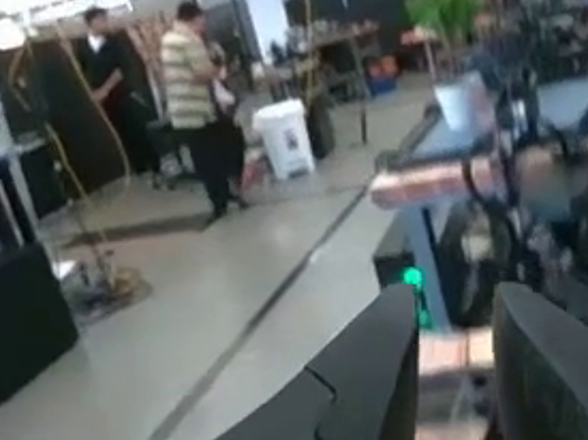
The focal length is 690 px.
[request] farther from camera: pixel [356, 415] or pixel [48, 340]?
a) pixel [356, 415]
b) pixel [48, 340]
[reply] b) pixel [48, 340]
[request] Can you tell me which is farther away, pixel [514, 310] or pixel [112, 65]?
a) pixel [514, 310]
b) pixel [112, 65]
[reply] b) pixel [112, 65]
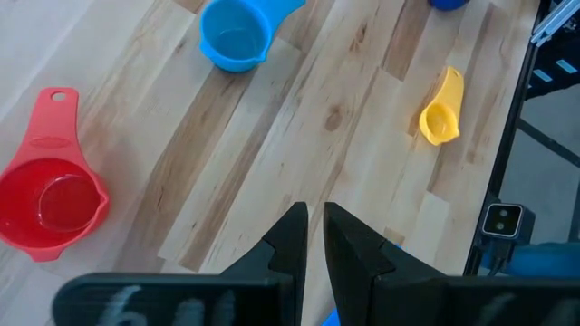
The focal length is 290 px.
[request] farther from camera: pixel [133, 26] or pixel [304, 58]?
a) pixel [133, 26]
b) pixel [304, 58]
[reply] b) pixel [304, 58]
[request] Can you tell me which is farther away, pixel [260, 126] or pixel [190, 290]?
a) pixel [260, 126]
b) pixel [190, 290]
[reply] a) pixel [260, 126]
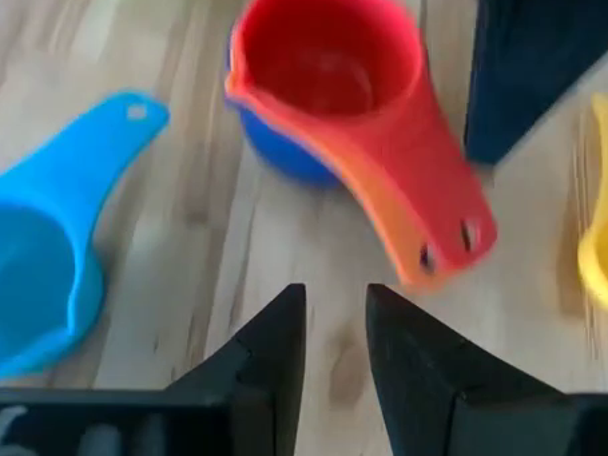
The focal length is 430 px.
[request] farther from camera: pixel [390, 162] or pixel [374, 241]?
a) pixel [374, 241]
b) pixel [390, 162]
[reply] a) pixel [374, 241]
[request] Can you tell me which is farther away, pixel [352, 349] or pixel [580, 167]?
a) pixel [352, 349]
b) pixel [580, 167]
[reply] b) pixel [580, 167]
